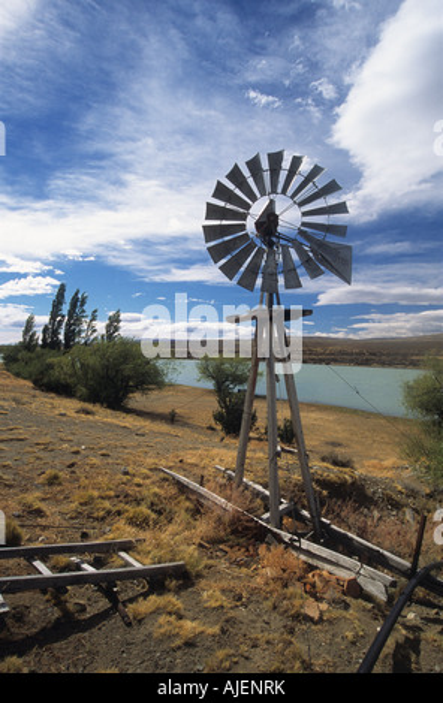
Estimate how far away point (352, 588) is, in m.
4.676
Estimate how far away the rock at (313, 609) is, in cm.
419.1
